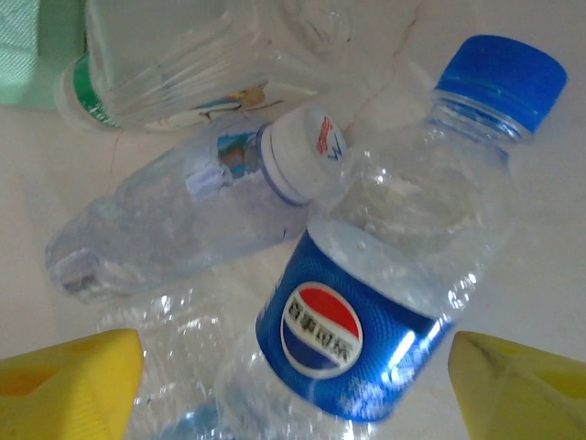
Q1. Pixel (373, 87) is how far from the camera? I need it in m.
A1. 0.140 meters

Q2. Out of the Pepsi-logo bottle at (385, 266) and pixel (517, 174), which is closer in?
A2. The Pepsi-logo bottle at (385, 266)

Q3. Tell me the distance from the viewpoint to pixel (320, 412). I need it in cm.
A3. 10.4 centimeters

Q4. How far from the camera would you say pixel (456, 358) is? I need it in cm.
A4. 9.2 centimeters

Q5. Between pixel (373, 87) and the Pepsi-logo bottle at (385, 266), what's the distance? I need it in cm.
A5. 7.8 centimeters

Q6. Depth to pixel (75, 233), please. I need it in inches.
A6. 7.0 inches

